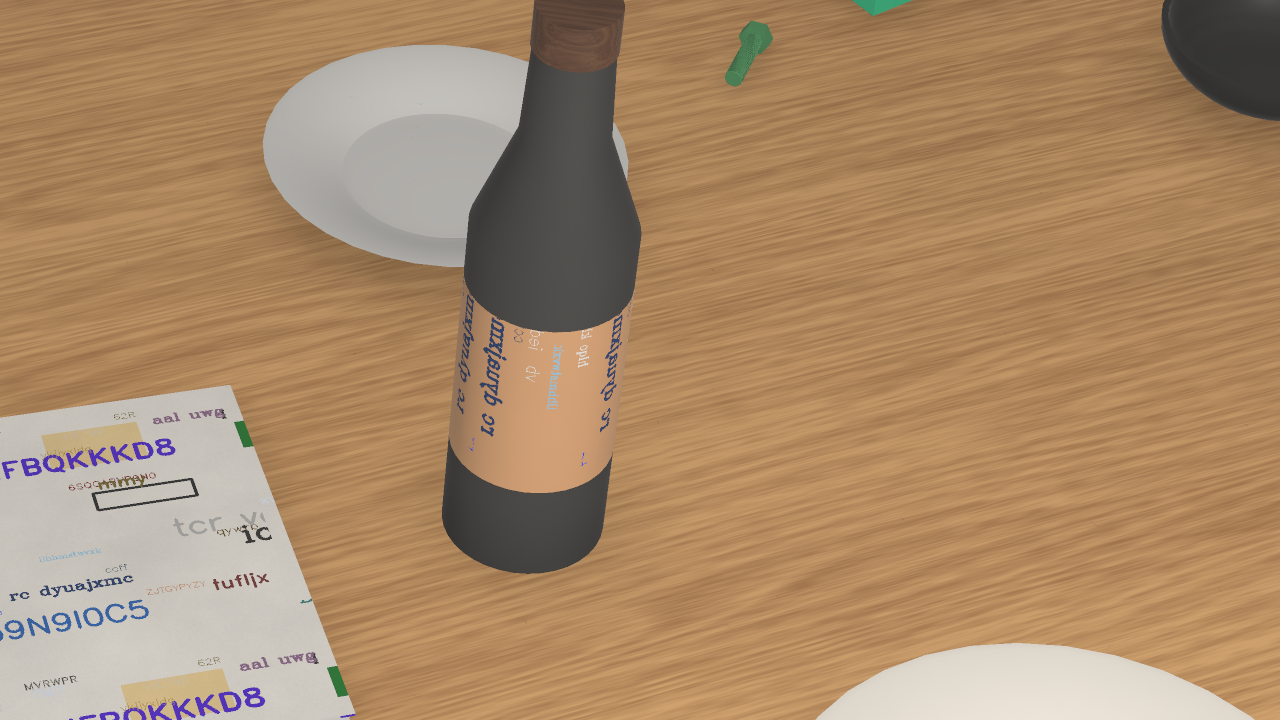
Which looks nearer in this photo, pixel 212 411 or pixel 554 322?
pixel 554 322

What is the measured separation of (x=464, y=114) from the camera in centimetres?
149.7

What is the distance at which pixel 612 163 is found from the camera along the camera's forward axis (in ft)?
3.95

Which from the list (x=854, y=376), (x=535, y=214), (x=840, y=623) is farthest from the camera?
(x=854, y=376)

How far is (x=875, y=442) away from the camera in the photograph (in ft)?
4.50

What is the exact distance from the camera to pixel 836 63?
1.56 meters

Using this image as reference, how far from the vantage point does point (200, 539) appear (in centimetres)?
127.8

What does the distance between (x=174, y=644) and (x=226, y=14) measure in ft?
1.29

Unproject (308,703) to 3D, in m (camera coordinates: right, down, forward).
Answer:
(-0.114, 0.118, 1.222)

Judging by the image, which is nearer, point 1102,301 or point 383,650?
point 383,650

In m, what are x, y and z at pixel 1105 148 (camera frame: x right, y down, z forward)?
(0.200, -0.091, 1.533)

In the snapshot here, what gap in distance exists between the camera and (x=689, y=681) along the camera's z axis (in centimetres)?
126.2

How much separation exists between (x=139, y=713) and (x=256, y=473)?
128 mm

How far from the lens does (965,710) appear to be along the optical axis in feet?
4.10

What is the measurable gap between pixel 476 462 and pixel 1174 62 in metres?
0.44

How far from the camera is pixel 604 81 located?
3.863 ft

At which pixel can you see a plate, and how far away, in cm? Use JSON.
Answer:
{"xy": [398, 146], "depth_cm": 147.6}

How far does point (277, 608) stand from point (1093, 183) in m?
0.44
